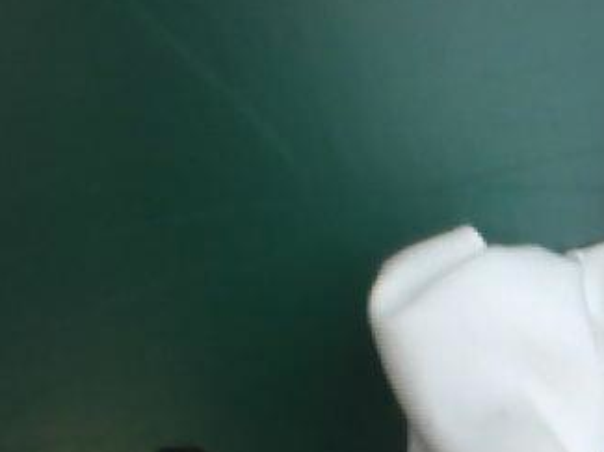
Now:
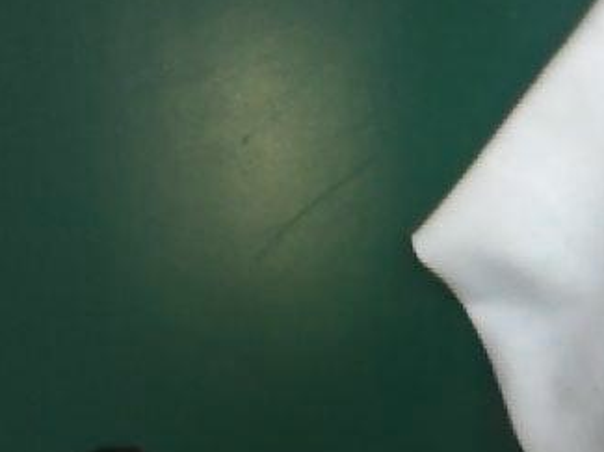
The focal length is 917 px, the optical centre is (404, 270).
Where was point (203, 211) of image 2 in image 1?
out of view
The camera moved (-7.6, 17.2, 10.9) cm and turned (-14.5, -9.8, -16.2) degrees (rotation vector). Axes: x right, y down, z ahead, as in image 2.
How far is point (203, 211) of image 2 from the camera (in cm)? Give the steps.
Match in image 1: out of view, so can't triangulate
Depth by eye: about 18.3 cm
